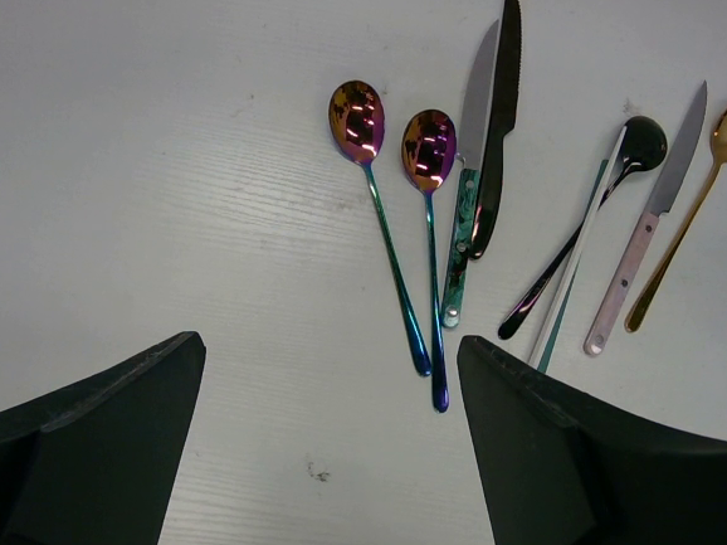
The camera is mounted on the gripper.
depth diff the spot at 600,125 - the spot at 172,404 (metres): 0.254
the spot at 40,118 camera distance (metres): 0.326
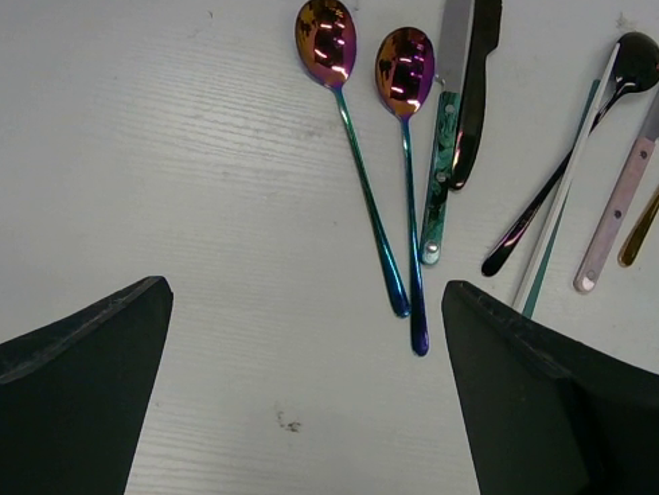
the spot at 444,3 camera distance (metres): 0.348
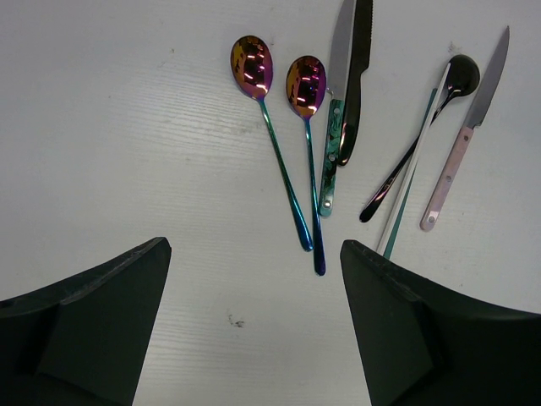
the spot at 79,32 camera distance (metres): 0.301
